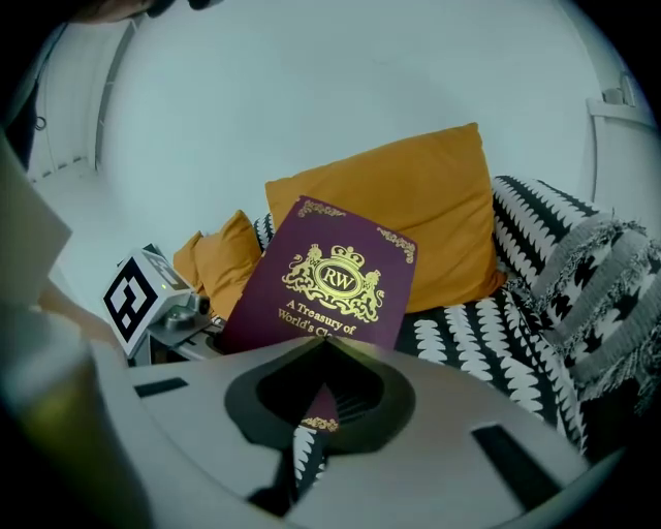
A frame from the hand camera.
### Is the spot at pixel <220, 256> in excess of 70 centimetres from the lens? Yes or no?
No.

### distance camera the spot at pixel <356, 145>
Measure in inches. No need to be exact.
15 inches from the camera.

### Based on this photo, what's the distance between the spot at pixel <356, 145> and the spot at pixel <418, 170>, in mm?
Best guess: 251 millimetres.

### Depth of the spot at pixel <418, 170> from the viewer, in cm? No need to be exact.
That's 24 centimetres.

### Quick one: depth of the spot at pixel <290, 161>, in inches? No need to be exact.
Close to 18 inches.

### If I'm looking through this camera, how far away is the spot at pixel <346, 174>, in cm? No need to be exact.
It's 29 centimetres away.

